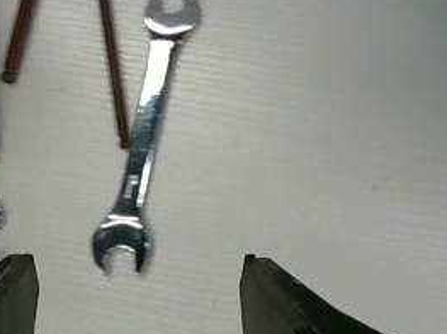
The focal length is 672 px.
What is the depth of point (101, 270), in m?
0.355
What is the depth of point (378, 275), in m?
0.323
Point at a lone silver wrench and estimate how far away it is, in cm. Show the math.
Location: (145, 131)
Edges: (120, 247), (171, 12)
Apparent span = √((171 − 120)² + (247 − 12)²) = 240 px
Real span ≈ 12.8 cm
Depth = focal length × real span ÷ apparent span = 672 × 12.8 ÷ 240 = 35.8 cm
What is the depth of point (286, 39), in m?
0.345
